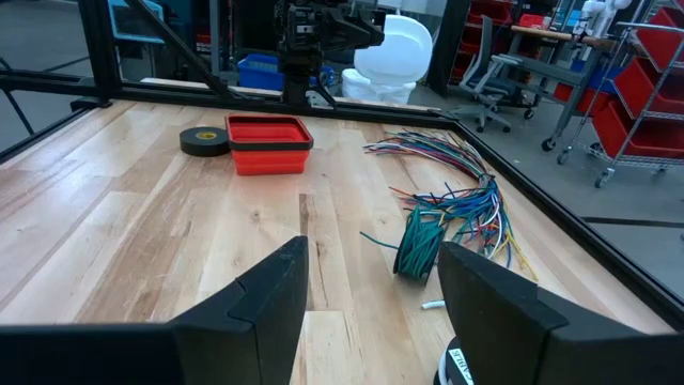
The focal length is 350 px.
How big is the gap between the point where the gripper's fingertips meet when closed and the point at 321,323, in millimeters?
199

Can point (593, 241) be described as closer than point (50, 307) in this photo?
No

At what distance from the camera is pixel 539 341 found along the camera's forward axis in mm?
60

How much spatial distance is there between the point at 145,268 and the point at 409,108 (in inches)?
27.51

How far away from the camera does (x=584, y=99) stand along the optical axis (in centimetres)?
317.4

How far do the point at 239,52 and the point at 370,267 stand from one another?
3.37 m

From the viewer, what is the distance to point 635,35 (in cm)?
253.3

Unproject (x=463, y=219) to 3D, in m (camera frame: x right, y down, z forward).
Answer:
(0.157, 0.034, 0.455)

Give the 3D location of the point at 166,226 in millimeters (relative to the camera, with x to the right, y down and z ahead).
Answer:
(-187, 34, 363)

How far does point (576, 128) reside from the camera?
3.38 metres

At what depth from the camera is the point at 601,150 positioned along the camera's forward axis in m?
2.92

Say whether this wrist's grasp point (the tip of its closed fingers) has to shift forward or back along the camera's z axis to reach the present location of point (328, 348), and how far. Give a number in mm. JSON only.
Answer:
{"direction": "forward", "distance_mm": 156}

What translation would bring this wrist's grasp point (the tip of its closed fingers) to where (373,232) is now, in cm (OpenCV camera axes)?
(2.4, 2.6, 29.7)

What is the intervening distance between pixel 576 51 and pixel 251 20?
3.08 m

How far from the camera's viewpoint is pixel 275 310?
0.224 feet

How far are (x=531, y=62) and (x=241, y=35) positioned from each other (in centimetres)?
283.3

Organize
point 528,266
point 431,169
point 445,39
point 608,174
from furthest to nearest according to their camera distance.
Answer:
point 445,39, point 608,174, point 431,169, point 528,266

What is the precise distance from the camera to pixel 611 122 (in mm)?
2723

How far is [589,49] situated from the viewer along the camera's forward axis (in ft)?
10.31

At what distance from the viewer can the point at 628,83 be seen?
2604 millimetres

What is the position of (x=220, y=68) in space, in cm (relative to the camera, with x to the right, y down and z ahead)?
(-93.9, -95.6, 263.4)

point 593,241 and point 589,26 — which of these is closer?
point 593,241

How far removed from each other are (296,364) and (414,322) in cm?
10.7

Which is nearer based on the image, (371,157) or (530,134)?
(371,157)

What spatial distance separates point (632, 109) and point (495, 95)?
127.1 centimetres

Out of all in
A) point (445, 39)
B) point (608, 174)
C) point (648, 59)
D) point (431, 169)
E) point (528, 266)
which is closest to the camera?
point (528, 266)

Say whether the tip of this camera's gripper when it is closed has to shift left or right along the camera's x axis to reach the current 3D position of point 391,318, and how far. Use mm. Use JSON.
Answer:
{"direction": "right", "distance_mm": 31}
